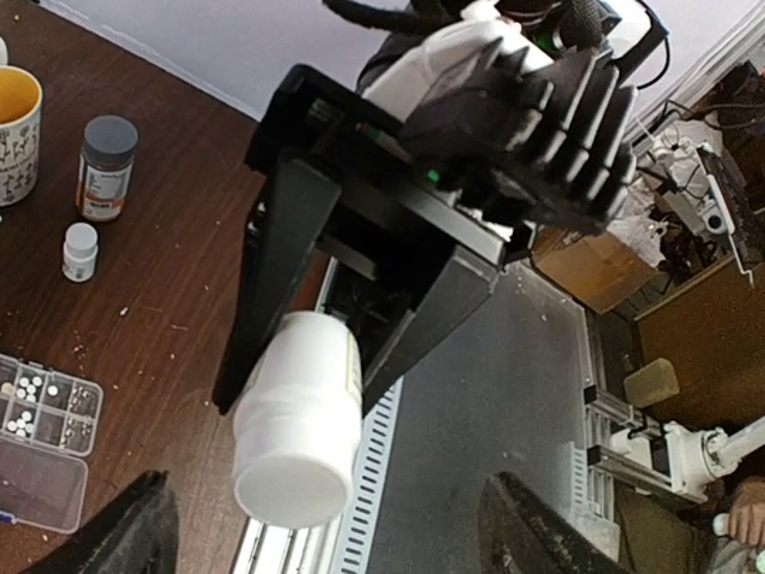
Prompt: When adding a border on one side to centre the small white bottle at column 80, row 247, which side is left without a border, right or left?
Response: right

Prompt: Turning the camera which way, right or left, would succeed in moving the small white bottle at column 80, row 247 toward the centre of the frame?
Response: left

